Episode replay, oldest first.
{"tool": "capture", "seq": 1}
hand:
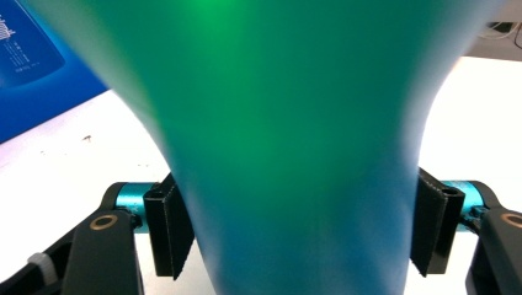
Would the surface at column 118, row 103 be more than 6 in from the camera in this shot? yep
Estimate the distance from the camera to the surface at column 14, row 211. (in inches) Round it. Estimated at 8 in.
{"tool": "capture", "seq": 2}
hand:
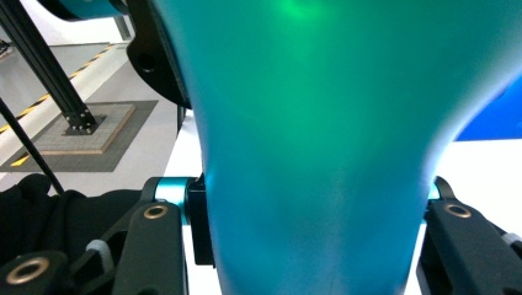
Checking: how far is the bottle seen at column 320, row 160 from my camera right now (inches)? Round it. That's 2 in.
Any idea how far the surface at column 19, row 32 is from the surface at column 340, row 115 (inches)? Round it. Approximately 64 in.
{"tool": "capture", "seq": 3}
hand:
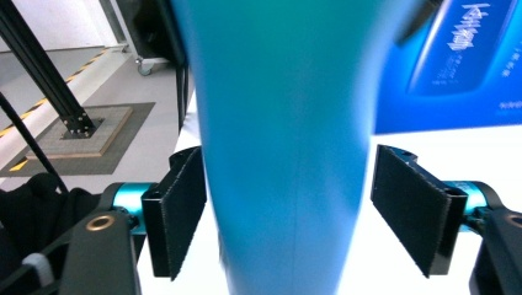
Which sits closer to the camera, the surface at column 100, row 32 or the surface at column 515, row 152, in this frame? The surface at column 515, row 152 is in front.
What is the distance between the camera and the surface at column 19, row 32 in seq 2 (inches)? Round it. It's roughly 46 in from the lens.
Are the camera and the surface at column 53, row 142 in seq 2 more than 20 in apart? yep
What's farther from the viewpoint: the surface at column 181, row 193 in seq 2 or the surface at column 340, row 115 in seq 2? My answer is the surface at column 181, row 193 in seq 2.
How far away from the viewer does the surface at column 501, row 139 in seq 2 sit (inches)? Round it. Around 10 in.
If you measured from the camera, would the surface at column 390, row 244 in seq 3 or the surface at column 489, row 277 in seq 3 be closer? I'd say the surface at column 489, row 277 in seq 3.
